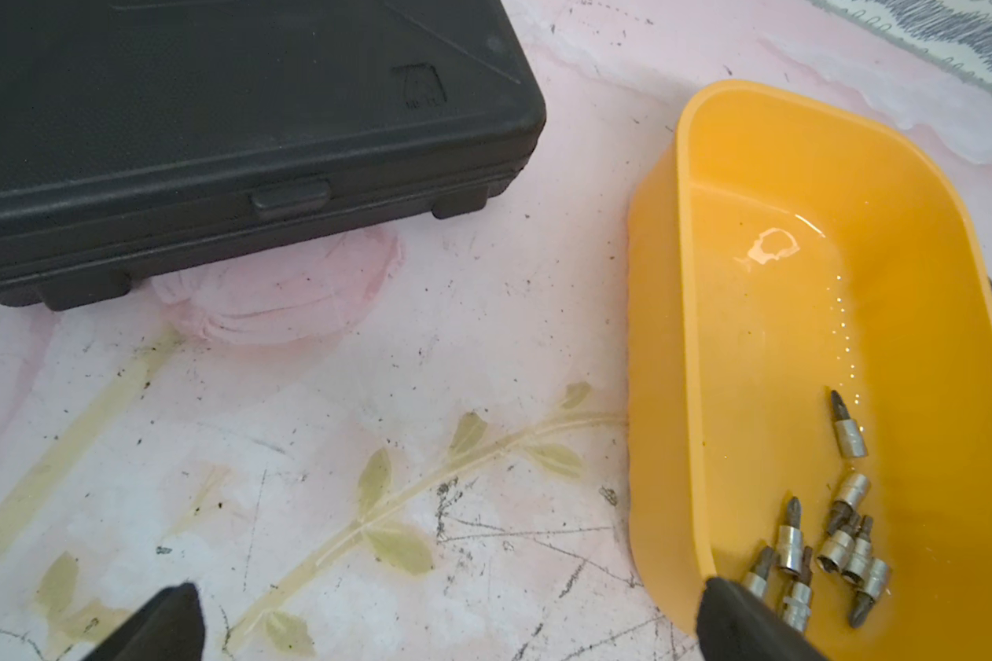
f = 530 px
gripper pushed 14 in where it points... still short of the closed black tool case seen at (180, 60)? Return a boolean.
False
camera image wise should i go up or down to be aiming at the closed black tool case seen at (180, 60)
Up.
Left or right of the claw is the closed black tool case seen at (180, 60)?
Left.
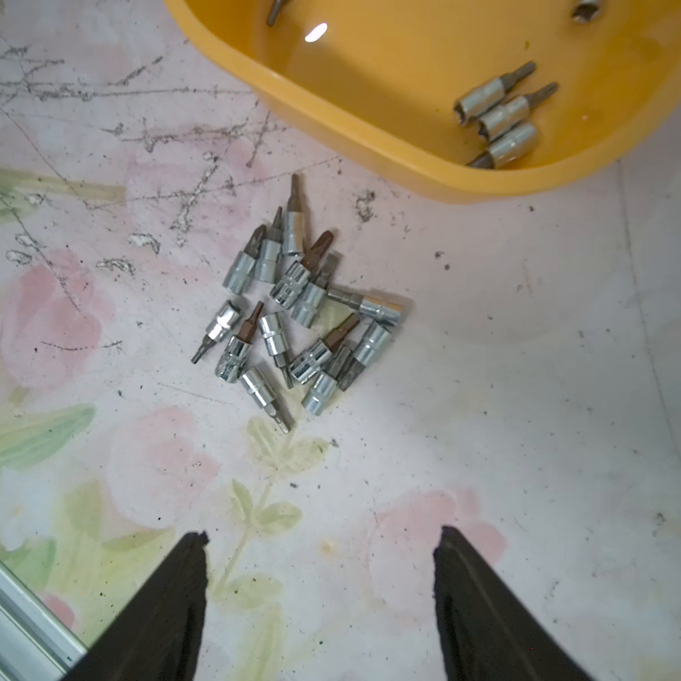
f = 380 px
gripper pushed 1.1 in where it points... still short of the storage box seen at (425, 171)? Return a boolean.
True
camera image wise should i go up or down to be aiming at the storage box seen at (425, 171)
Up.
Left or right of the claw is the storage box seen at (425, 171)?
Right.
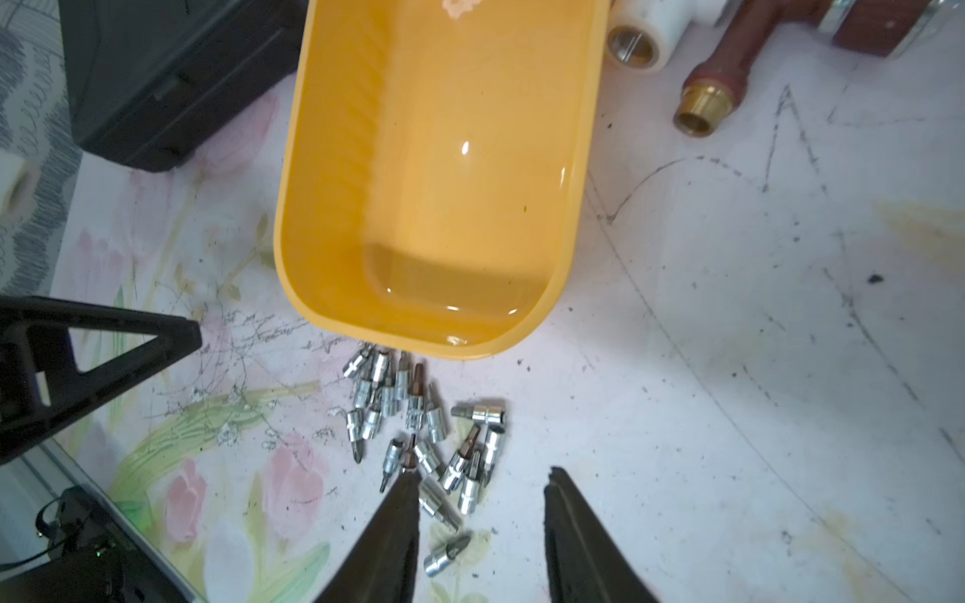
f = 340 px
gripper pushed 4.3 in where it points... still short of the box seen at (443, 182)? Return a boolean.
True
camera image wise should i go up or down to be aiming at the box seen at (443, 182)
Up.
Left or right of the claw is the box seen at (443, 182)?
Left.
